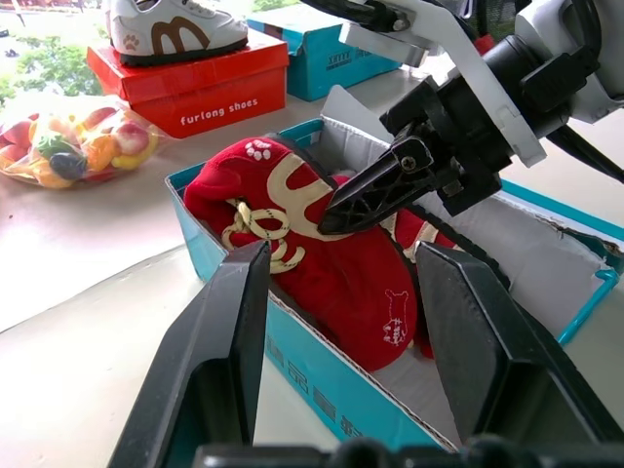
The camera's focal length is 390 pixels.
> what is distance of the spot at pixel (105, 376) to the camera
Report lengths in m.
0.219 m
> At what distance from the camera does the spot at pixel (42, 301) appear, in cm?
25.6 cm
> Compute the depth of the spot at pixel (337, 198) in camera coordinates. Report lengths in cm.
20.2 cm
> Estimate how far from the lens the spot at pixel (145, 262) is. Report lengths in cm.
28.3 cm
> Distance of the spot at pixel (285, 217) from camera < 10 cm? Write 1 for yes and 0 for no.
0
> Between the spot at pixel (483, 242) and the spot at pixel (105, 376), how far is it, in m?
0.232 m
